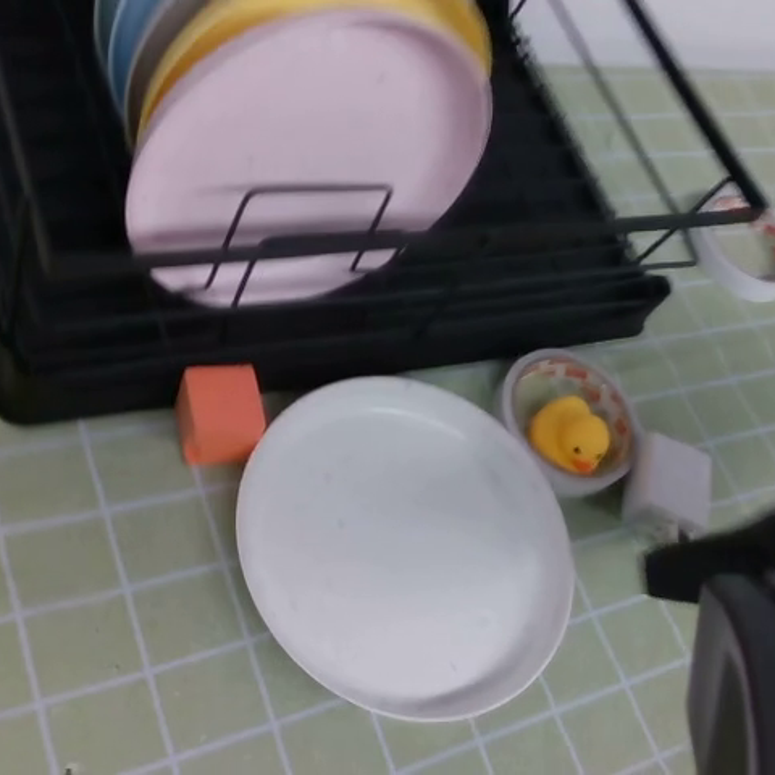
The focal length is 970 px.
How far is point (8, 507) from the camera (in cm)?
46.7
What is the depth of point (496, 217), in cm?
65.5
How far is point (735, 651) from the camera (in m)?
0.094
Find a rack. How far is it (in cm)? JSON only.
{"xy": [530, 265], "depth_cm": 65.0}
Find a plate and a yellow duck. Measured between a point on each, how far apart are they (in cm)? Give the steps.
Plate: at (404, 548), depth ≈ 54.4 cm
Yellow duck: at (569, 435), depth ≈ 58.6 cm
Difference in the image plane ≈ 11.7 cm
Depth difference = 58.6 − 54.4 = 4.2 cm
Distance = √(difference in the image plane² + depth difference²) = √(11.7² + 4.2²) = 12.4 cm
